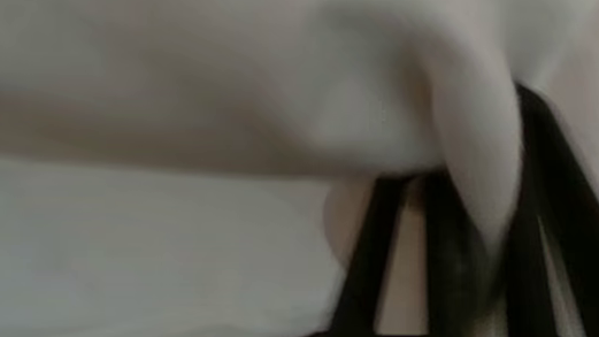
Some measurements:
**Question:** How far off is the spot at pixel 9,295 from the spot at pixel 30,268? Use cm.
**Answer:** 1.2 cm

**Question:** how about the spot at pixel 2,189, is it farther than 36 cm from the camera
Answer yes or no.
**Answer:** No

**Question:** What's the camera's distance to the spot at pixel 199,232? Use cm.
**Answer:** 27.7 cm

**Question:** Tell me the distance from the camera to the spot at pixel 247,230. Use cm.
**Answer:** 28.1 cm

**Question:** Report the depth value at the spot at pixel 30,268. Use cm.
**Answer:** 27.0 cm

**Question:** Estimate how far from the lens the spot at pixel 9,295 is. Use cm.
**Answer:** 27.2 cm

